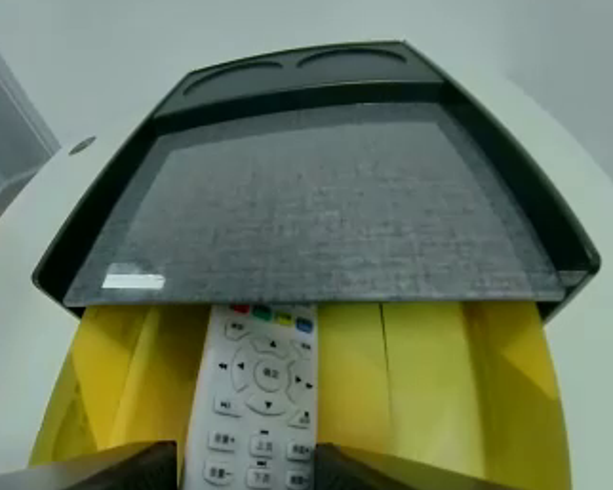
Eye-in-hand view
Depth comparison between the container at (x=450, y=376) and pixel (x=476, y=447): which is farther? the container at (x=450, y=376)
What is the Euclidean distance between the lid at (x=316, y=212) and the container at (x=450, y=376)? 3.9 inches
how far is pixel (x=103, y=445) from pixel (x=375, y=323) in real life 6.1 inches
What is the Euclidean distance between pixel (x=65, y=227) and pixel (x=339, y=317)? 5.9 inches
